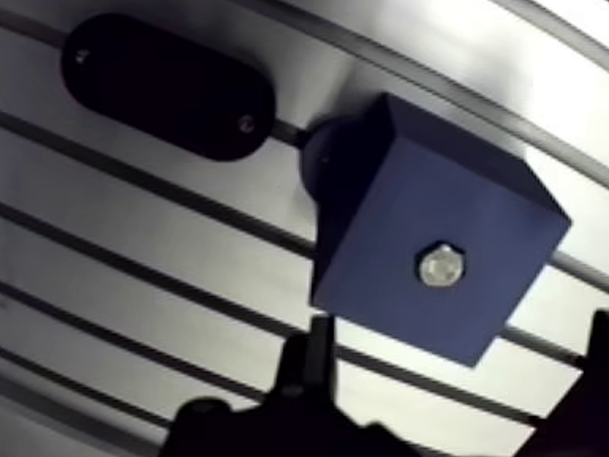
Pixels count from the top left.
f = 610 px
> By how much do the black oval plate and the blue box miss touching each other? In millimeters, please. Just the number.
28
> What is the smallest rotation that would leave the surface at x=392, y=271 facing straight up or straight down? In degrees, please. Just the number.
1
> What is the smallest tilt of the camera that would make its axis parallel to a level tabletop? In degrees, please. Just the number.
64
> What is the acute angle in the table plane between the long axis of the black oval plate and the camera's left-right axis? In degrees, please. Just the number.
24
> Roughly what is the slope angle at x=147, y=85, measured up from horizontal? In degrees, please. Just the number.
6
